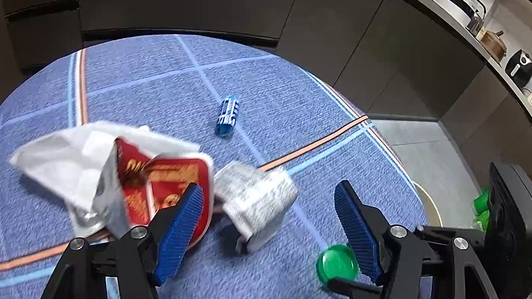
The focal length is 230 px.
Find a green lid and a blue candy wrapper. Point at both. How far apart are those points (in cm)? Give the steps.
Green lid: at (336, 262), depth ~ 16.2 cm
Blue candy wrapper: at (228, 115), depth ~ 21.6 cm
Offset in the image plane ~ 15.3 cm
Depth offset = 21.6 - 16.2 = 5.4 cm
Distance = sqrt(offset in the image plane**2 + depth offset**2) = sqrt(15.3**2 + 5.4**2) = 16.2 cm
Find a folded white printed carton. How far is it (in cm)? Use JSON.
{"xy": [255, 200], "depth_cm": 11.8}
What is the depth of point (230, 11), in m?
0.64
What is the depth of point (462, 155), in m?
1.44
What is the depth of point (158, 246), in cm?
6.8
